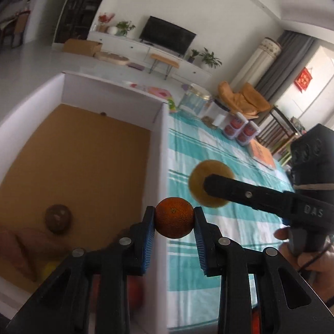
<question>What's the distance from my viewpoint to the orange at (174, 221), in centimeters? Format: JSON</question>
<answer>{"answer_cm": 10.4}</answer>
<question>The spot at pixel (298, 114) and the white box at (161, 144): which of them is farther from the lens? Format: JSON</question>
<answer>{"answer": "spot at pixel (298, 114)"}</answer>
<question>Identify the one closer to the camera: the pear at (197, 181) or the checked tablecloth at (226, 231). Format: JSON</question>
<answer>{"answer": "pear"}</answer>
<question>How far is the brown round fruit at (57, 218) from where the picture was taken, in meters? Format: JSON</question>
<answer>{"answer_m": 0.183}</answer>
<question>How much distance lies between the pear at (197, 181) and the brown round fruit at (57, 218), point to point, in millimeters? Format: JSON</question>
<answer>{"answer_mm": 201}</answer>
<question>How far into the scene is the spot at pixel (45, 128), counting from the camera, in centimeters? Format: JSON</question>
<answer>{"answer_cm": 28.3}</answer>
